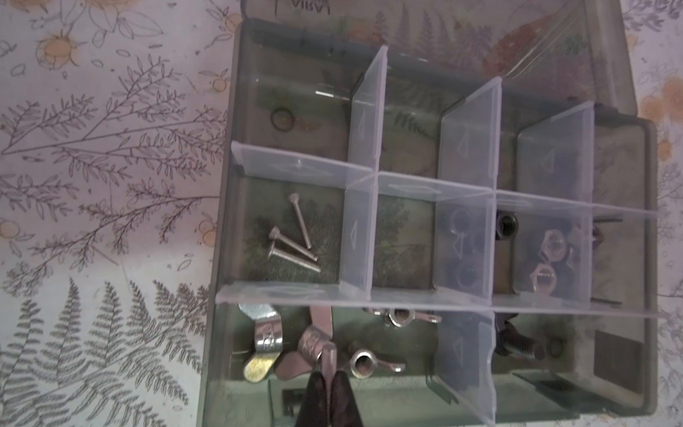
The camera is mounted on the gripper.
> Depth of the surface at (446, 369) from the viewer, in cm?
Relative to the camera, the surface at (446, 369) sits at a depth of 18.8 cm.
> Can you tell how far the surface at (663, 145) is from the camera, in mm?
The estimated depth of the surface at (663, 145) from the camera is 279 mm.
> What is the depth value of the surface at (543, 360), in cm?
From where the picture was taken, the surface at (543, 360) is about 22.7 cm away.
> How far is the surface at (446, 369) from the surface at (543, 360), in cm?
A straight line from the surface at (446, 369) to the surface at (543, 360) would be 9.9 cm long.
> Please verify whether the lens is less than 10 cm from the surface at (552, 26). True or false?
false
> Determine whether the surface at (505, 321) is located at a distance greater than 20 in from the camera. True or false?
false
